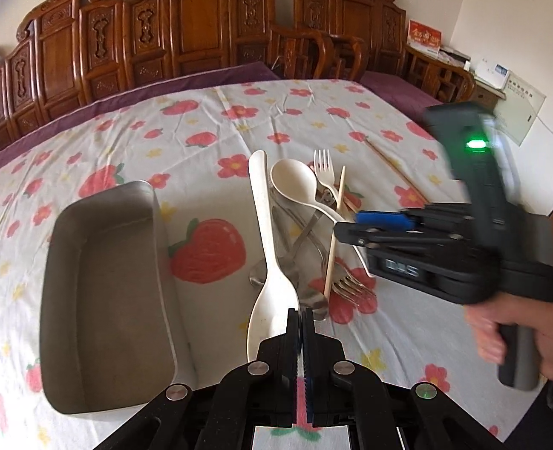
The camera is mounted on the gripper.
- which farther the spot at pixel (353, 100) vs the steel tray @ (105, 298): the spot at pixel (353, 100)
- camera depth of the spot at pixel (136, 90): 89.9 cm
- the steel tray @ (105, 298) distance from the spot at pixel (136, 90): 104.4 cm
